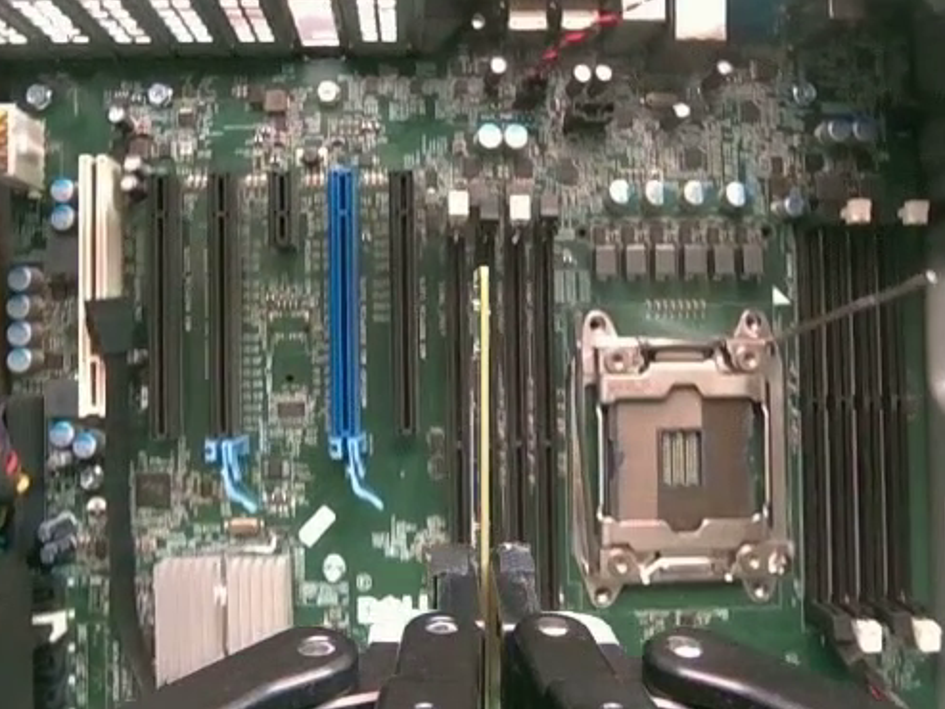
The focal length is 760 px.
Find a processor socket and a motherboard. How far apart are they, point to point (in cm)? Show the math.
Processor socket: pixel (683, 451), depth ≈ 26.4 cm
Motherboard: pixel (290, 355), depth ≈ 26.3 cm
Gap across the image ≈ 14.1 cm
Depth gap = 26.4 - 26.3 = 0.1 cm
Distance = sqrt(gap across the image^2 + depth gap^2) = sqrt(14.1^2 + 0.1^2) = 14.1 cm
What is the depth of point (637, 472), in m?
0.263
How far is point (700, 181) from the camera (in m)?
0.270
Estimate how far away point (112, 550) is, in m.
0.252
